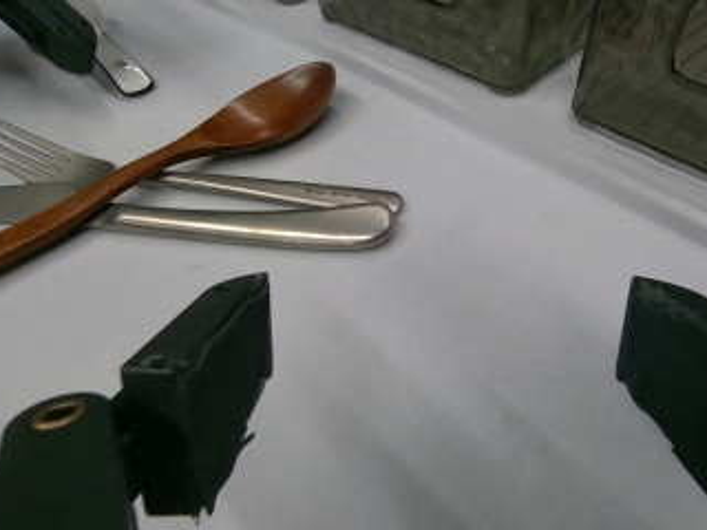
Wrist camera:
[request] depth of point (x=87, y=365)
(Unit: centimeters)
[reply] around 16 centimeters
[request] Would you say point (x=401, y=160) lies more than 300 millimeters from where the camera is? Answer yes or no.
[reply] no
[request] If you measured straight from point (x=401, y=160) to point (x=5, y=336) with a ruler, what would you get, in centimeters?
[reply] around 15 centimeters
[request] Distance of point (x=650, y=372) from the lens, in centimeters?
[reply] around 8 centimeters
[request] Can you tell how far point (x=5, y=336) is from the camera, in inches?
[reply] around 7 inches
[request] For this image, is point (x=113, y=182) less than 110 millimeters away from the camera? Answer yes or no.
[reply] no
